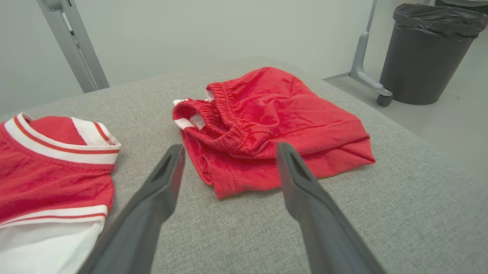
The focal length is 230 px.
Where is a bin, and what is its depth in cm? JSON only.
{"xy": [436, 30], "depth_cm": 73.8}
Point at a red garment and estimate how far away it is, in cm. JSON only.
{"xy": [260, 110], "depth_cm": 22.2}
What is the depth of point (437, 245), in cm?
16.4
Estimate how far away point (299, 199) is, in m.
0.085
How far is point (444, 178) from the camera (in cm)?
21.0
